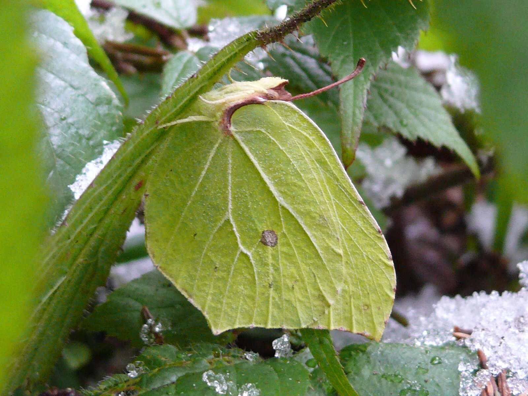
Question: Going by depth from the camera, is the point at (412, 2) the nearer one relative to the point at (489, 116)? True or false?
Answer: False

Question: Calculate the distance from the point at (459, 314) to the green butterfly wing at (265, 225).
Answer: Roughly 3.0cm.

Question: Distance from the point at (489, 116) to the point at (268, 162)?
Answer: It comes to 3.9cm.

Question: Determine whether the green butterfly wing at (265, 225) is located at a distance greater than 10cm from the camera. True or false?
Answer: False

